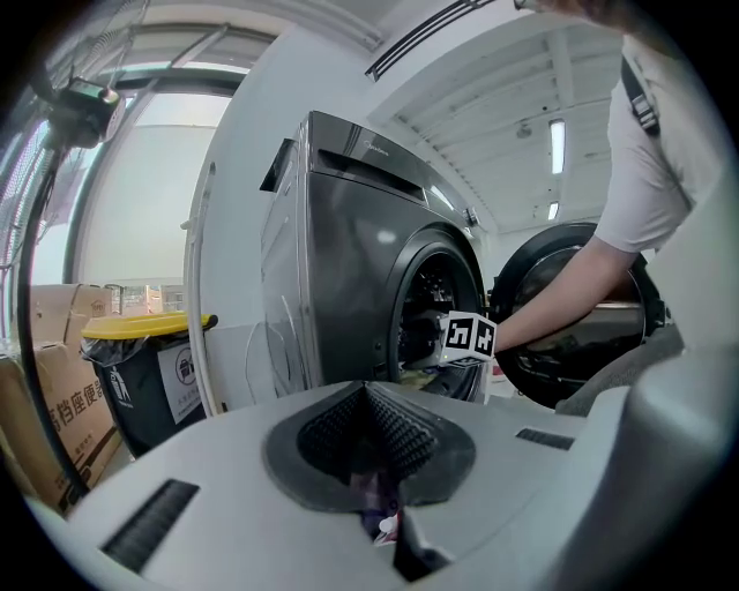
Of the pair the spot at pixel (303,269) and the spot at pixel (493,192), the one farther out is the spot at pixel (493,192).
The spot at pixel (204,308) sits 575 mm from the camera.
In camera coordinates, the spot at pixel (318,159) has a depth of 169 mm.
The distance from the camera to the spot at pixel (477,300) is 460 mm.
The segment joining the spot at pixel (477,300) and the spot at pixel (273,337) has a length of 560 mm.
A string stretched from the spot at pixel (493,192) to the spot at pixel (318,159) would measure 4126 mm.
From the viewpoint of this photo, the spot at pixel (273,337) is 389 mm away.
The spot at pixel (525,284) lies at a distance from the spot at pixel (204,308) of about 1122 mm.
